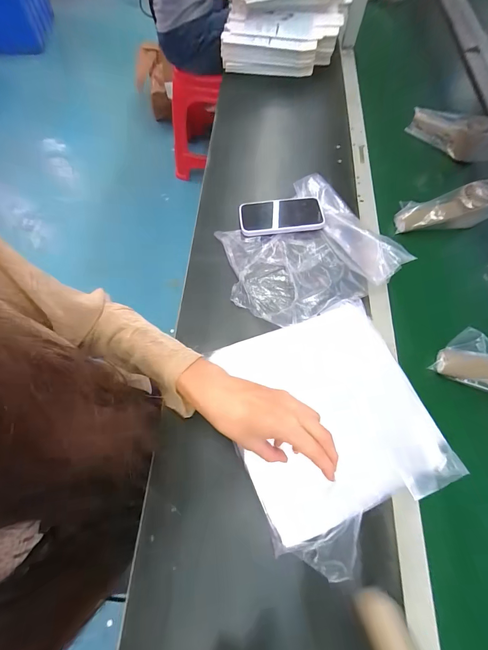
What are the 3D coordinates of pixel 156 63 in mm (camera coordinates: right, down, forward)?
(-466, -1397, 1592)

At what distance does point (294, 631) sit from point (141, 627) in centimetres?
18.9

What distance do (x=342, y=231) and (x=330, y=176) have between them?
0.535ft

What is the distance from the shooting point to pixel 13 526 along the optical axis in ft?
0.692

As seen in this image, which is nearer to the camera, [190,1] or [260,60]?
[260,60]

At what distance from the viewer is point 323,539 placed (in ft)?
1.118

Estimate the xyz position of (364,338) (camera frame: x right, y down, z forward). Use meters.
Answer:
(0.177, 0.019, 0.439)

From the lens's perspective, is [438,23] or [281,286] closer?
[281,286]

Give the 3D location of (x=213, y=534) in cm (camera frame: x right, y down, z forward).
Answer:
(-4.6, 31.7, 45.2)

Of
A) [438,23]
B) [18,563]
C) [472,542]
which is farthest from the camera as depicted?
[438,23]

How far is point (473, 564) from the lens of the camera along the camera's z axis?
38.4cm

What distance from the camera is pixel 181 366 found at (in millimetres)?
316

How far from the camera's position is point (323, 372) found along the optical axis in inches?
17.51

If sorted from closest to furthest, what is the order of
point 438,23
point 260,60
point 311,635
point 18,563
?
point 18,563 → point 311,635 → point 260,60 → point 438,23

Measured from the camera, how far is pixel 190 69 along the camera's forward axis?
3.881ft

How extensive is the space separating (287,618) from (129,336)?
40.5cm

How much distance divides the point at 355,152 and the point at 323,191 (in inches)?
5.58

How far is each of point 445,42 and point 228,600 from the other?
1.660 m

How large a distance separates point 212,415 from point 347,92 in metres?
0.785

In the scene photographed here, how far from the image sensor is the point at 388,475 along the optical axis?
14.52 inches

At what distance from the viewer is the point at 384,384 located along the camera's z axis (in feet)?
1.379

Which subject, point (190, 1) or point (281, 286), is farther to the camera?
point (190, 1)

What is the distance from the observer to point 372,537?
1.122 ft
